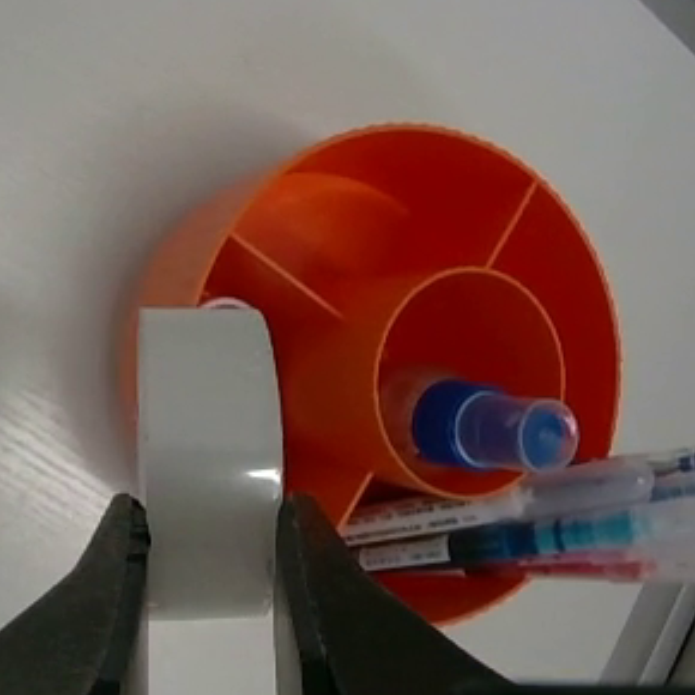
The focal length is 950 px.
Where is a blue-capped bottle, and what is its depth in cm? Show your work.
Position in the image: (458, 422)
Opposite edges: (475, 467), (482, 383)
Size in pixels = sqrt((482 - 475)**2 + (467 - 383)**2) = 84 px
Physical size ~ 2.1 cm
Depth = focal length * physical size / size in pixels = 950 * 2.1 / 84 = 23.8 cm
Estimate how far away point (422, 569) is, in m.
0.294
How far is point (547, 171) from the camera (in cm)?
40.4
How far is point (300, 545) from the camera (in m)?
0.118
